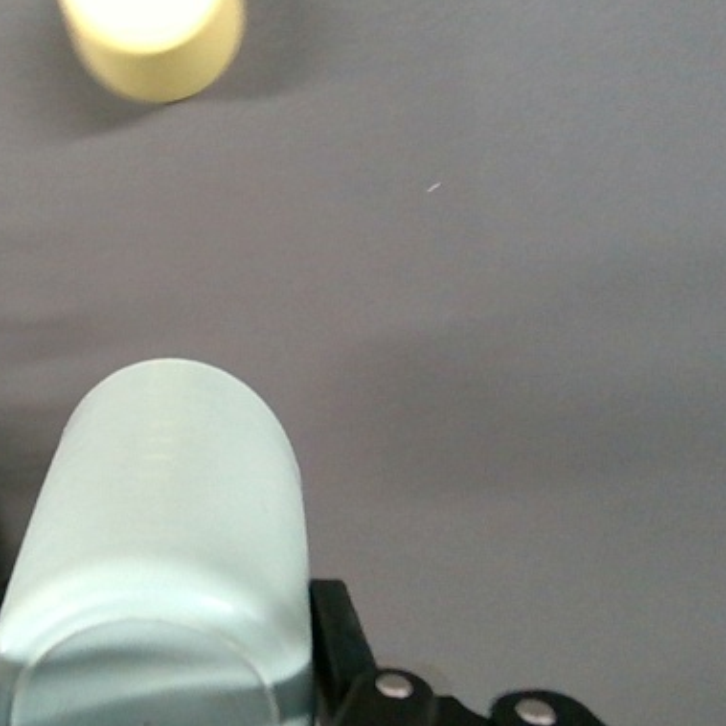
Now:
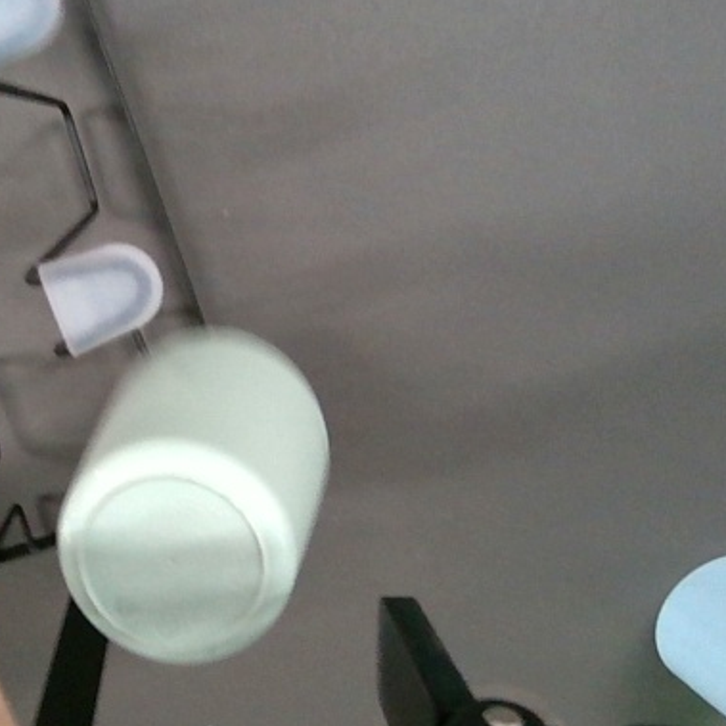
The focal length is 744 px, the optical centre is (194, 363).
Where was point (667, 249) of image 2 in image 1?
[360, 460]
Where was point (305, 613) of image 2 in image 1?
hidden
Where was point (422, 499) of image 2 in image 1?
hidden
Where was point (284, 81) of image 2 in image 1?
[41, 301]
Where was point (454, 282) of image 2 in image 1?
hidden
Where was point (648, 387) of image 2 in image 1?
[344, 567]
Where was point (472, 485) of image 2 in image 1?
hidden
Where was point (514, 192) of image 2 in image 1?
hidden
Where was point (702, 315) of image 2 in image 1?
[389, 514]
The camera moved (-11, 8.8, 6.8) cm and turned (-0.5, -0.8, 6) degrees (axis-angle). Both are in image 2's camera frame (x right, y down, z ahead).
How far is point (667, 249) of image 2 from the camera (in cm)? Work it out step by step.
Match in image 1: (360, 460)
Lens distortion: small
With the camera's turn undone = (360, 460) rotated by (0.5, 0.8, -6) degrees = (380, 435)
Disparity in x = 380 - 667 = -287 px
Pixels from centre = 380 - 194 = 186 px
Depth = (focal length · move right - pixels from centre · move ahead) / disparity = (744 · (-11) - 186 · 6.8) / (-287) = (-8184 - 1264.8) / (-287) = -9448.8 / (-287) = 32.9 cm
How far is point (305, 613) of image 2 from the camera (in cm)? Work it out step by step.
Match in image 1: hidden, so can't triangulate
Depth ≈ 36.1 cm
